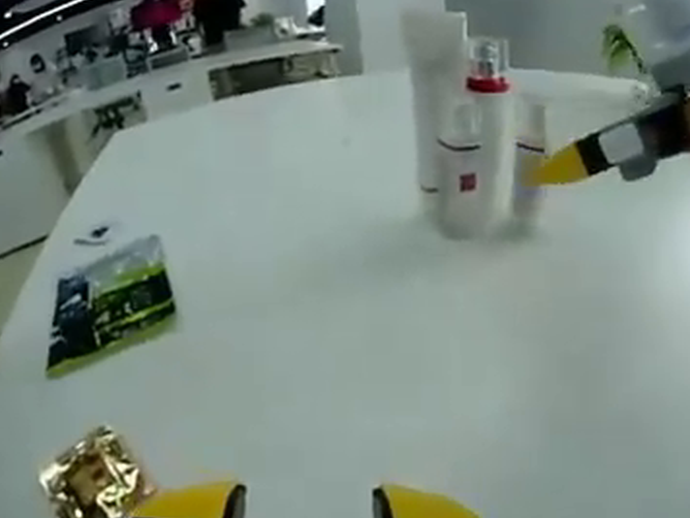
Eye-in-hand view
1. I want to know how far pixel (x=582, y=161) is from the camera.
25.1 cm.
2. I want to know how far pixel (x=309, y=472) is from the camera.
18.5 cm.
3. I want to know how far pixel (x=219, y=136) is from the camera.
69.3 cm.
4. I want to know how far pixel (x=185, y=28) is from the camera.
392.0 cm.
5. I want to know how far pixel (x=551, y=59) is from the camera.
240.7 cm.
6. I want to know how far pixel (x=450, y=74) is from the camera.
29.9 cm.
